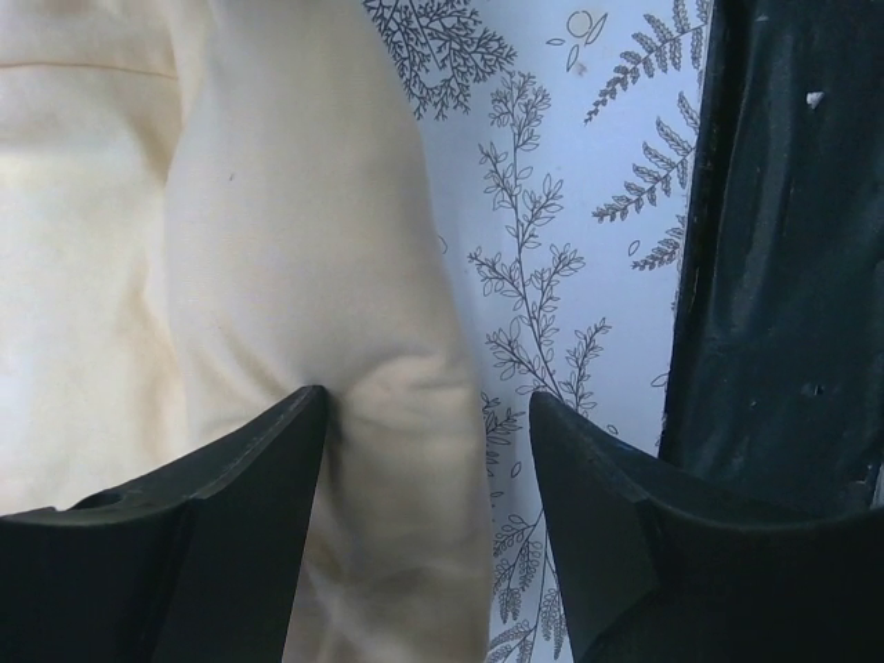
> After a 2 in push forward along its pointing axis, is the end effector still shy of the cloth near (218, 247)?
No.
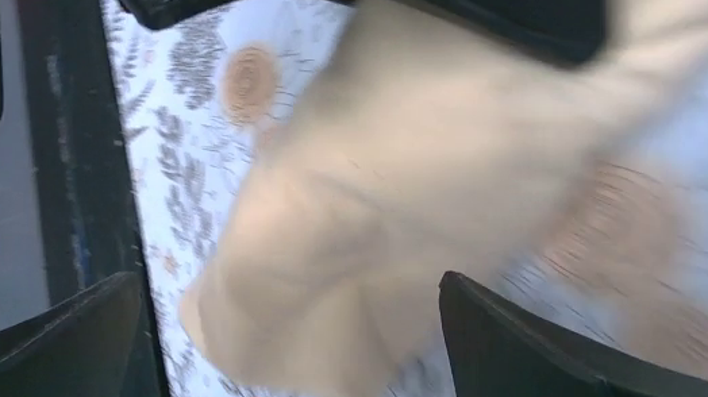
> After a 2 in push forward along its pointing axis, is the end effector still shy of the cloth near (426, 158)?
No.
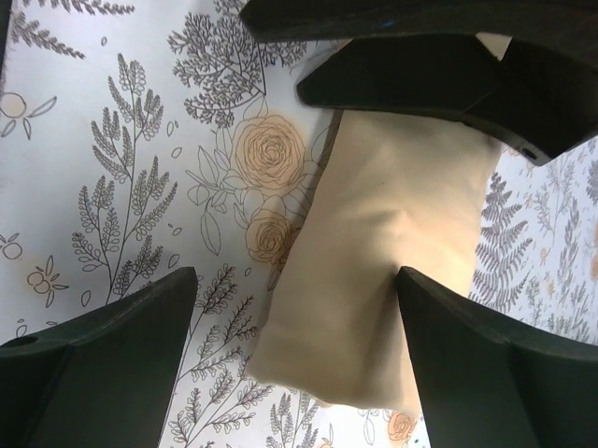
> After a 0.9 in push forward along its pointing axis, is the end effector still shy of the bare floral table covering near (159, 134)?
Yes.
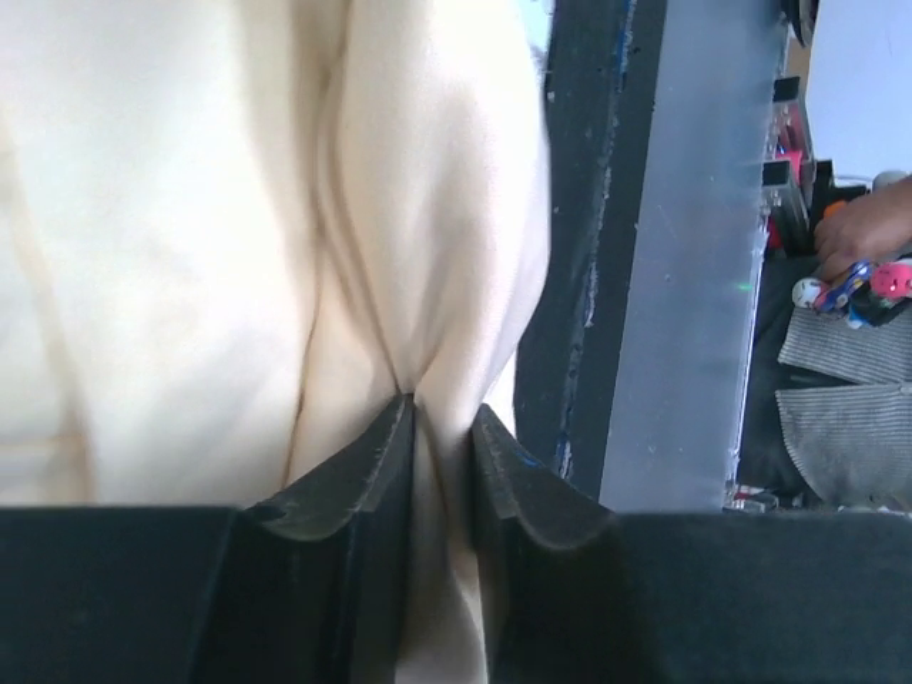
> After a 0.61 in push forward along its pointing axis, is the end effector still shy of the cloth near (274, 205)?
Yes.
